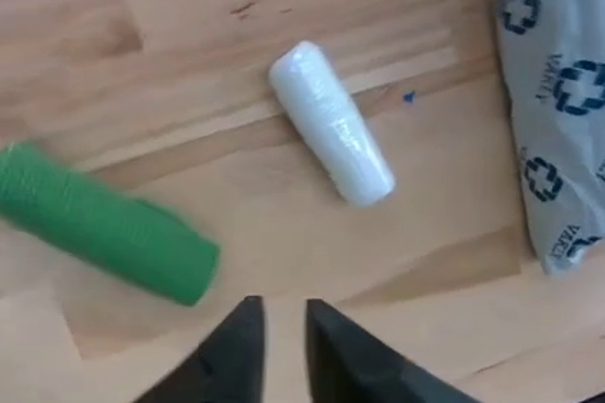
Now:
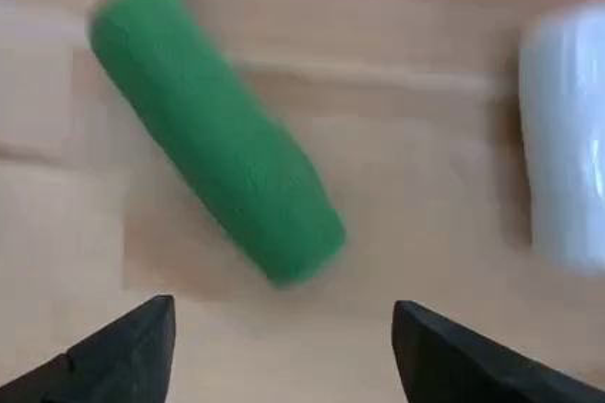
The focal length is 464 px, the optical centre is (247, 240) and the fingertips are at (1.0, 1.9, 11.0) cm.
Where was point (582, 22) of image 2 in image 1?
[296, 58]
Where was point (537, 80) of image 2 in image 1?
[289, 100]
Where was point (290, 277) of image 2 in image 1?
[197, 295]
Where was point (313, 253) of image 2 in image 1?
[206, 273]
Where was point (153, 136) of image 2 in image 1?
[53, 244]
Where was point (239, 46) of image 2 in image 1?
[86, 155]
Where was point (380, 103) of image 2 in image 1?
[200, 150]
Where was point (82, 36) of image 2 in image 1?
out of view
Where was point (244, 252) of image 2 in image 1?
[157, 293]
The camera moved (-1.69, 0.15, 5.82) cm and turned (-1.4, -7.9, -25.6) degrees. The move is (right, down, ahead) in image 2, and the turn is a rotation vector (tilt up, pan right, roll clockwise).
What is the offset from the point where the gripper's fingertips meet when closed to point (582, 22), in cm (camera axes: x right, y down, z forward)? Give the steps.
Same point in image 1: (296, 58)
Lens distortion: small
Corrected for the turn = (296, 58) rotated by (1.4, 7.9, 25.6) degrees = (442, 94)
Shift in x = 442 - 582 = -140 px
Pixels from centre = 442 - 247 = 195 px
Depth = (focal length * move right - pixels from centre * move ahead) / shift = (464 * (-1.69) - 195 * 5.82) / (-140) = (-784.16 - 1134.9) / (-140) = -1919.06 / (-140) = 13.7 cm
Right of the camera: about 10.1 cm
Down from the camera: about -6.5 cm
From the fingertips = (right, down, depth) - fingertips = (10.1, -6.5, 13.7) - (1.0, 1.9, 11.0) = (9.1, -8.4, 2.7) cm
Between the fingers? no
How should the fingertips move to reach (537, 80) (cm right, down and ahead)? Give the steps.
Same point in image 1: (289, 100)
Lens distortion: small
Corrected for the turn = (289, 100) rotated by (1.4, 7.9, 25.6) degrees = (415, 131)
Shift in x = 415 - 537 = -122 px
Pixels from centre = 415 - 247 = 168 px
Depth = (focal length * move right - pixels from centre * move ahead) / shift = (464 * (-1.69) - 168 * 5.82) / (-122) = (-784.16 - 977.76) / (-122) = -1761.92 / (-122) = 14.4 cm
Right of the camera = (x - centre x) * depth / focal length = (537 - 247) * 14.4 / 464 = 9.0 cm
Down from the camera = (y - centre y) * depth / focal length = (80 - 240) * 14.4 / 464 = -5.0 cm
From the fingertips = (right, down, depth) - fingertips = (9.0, -5.0, 14.4) - (1.0, 1.9, 11.0) = (8.0, -6.9, 3.4) cm
Between the fingers? no
